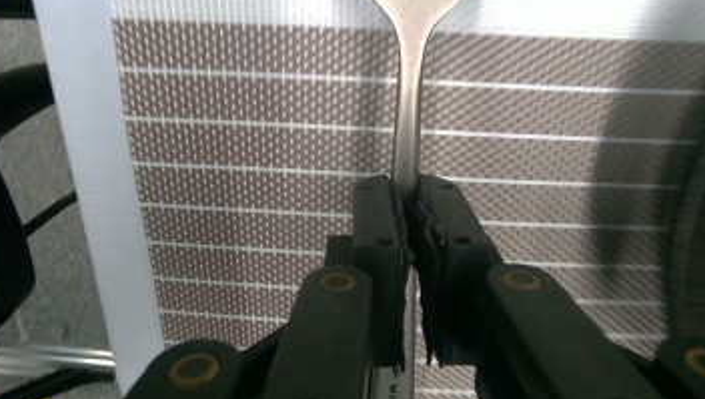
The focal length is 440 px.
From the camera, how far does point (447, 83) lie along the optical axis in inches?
4.33

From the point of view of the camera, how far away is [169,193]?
0.129 m

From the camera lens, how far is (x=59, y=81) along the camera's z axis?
0.384 ft

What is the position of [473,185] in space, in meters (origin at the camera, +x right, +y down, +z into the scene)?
(0.034, -0.004, 0.122)

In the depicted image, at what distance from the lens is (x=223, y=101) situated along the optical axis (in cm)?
11.6

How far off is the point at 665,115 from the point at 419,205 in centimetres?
7.5

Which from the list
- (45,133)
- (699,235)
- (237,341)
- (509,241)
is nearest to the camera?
(699,235)

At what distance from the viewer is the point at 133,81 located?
115 mm

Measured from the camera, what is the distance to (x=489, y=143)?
0.116m

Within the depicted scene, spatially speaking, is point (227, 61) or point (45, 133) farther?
point (45, 133)

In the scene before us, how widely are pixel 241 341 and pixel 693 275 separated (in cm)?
13.5

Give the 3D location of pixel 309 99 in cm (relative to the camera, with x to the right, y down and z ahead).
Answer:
(-1.1, -2.6, 11.4)

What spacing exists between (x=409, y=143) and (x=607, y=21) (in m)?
0.061

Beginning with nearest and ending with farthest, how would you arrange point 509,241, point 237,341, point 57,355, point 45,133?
point 509,241, point 237,341, point 45,133, point 57,355

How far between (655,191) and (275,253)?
0.365 feet

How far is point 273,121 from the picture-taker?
0.384 feet

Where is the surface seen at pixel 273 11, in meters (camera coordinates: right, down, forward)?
(-0.019, -0.046, 0.105)

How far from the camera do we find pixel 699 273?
0.108 meters

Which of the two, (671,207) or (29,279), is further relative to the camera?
(29,279)

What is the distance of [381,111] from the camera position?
4.48 inches

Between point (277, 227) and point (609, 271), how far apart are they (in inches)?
4.00
